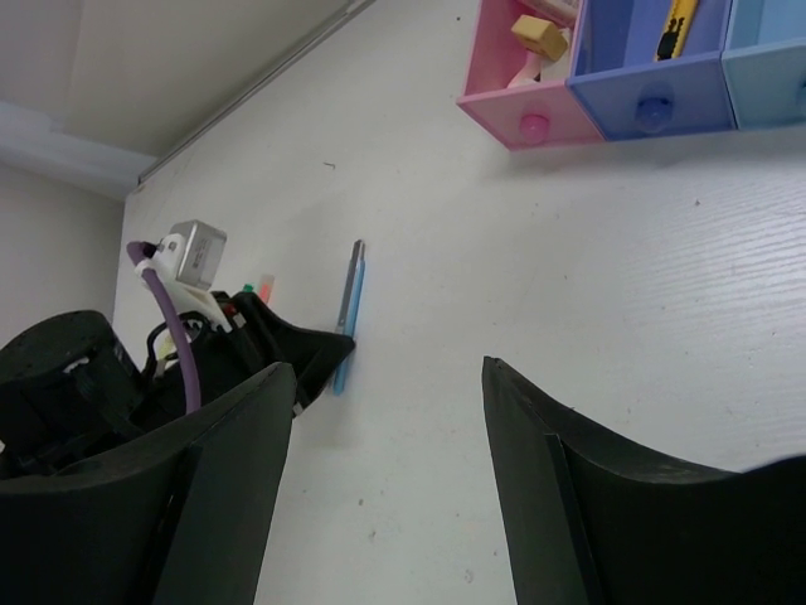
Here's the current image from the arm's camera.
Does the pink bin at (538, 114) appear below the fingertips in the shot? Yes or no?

no

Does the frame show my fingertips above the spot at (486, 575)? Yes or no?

yes

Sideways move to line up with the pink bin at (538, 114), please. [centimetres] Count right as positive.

+9.1

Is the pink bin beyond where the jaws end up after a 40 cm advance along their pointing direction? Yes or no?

no

